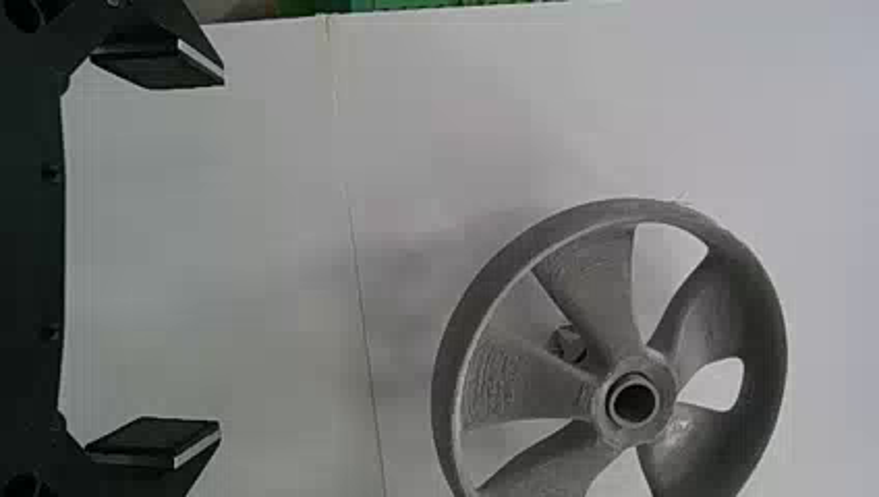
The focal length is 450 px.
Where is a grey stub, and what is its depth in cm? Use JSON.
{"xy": [596, 377], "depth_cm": 31.7}
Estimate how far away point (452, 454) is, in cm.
28.4
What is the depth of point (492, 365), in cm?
31.1
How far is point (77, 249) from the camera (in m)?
0.379
